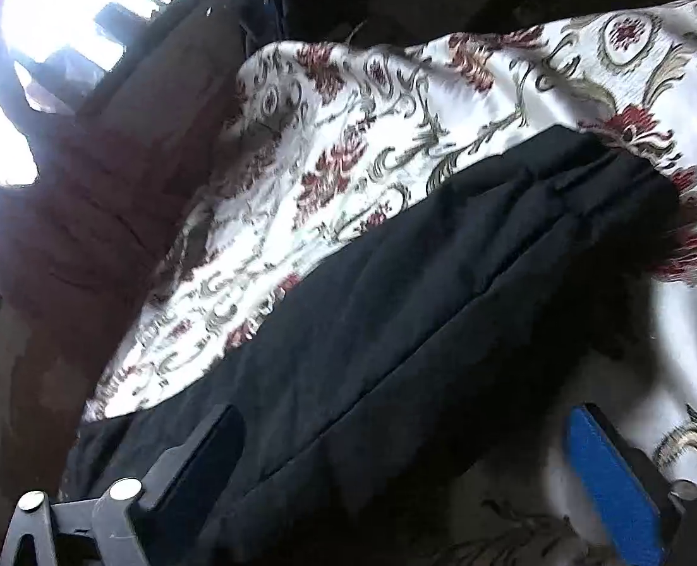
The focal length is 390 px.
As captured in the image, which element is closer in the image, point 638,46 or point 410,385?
point 410,385

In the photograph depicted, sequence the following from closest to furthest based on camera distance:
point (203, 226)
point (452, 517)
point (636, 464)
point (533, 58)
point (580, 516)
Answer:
1. point (636, 464)
2. point (580, 516)
3. point (452, 517)
4. point (533, 58)
5. point (203, 226)

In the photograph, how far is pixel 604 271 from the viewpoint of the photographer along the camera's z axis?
12.6 cm

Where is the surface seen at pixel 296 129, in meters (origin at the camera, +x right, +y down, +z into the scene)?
(-0.110, -0.302, 0.729)

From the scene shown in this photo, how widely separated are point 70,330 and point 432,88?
108.9cm

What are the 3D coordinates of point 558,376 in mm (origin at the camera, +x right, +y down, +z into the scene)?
(85, 38, 138)

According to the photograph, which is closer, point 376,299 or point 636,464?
point 636,464

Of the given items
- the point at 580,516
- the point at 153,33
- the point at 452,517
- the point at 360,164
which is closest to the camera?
the point at 580,516

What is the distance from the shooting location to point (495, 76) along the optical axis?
31.7cm

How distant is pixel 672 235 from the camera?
0.409ft

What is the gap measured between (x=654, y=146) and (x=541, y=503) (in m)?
0.20

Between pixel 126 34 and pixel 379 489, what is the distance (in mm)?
1317

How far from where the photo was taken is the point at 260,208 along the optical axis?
602mm

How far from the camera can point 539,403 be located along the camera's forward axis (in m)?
0.14

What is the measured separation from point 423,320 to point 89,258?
1054 millimetres

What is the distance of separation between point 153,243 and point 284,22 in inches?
25.24

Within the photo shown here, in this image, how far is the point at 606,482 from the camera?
0.232ft

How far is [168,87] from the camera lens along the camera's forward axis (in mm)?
929

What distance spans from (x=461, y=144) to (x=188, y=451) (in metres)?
0.33

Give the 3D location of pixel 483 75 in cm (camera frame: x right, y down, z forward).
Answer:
(13.3, -21.8, 34.5)

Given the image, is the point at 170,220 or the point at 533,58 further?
the point at 170,220

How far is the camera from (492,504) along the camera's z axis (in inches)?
5.39

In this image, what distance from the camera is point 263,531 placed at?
0.401 feet
